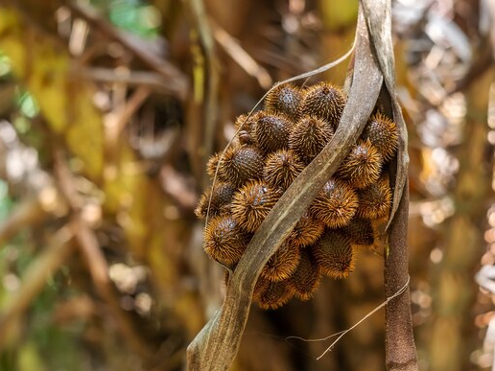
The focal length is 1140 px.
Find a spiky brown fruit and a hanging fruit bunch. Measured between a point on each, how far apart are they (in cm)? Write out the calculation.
Spiky brown fruit: at (224, 240), depth: about 110.1 cm
Hanging fruit bunch: at (275, 173), depth: about 110.6 cm
Difference across the image: about 8.2 cm
Depth difference = 110.6 - 110.1 = 0.5 cm
Total distance = sqrt(difference across the image^2 + depth difference^2) = sqrt(8.2^2 + 0.5^2) = 8.2 cm
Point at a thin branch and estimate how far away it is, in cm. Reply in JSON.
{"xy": [276, 230], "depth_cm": 105.7}
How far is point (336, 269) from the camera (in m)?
1.110
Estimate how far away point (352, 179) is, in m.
1.100
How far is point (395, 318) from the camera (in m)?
1.079
